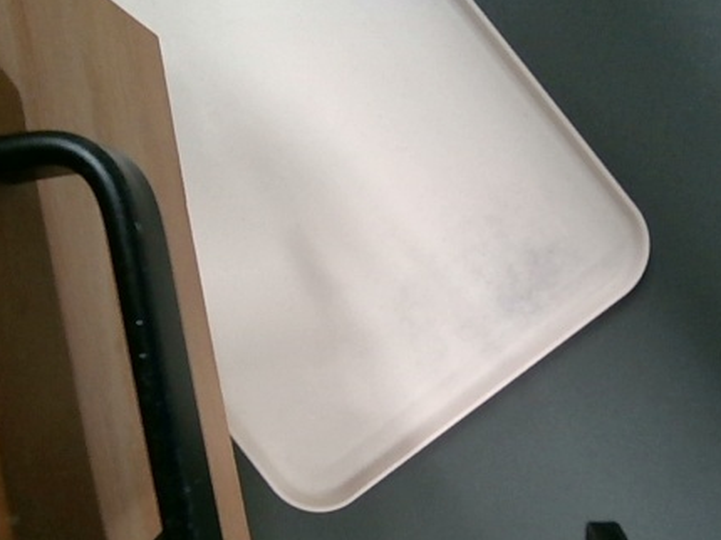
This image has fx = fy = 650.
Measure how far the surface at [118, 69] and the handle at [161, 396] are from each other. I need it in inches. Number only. 5.2
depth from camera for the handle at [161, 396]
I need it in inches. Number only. 4.9
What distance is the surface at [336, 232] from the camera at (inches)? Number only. 15.3
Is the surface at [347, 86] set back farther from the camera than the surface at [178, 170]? yes
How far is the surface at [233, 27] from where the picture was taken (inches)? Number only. 15.7
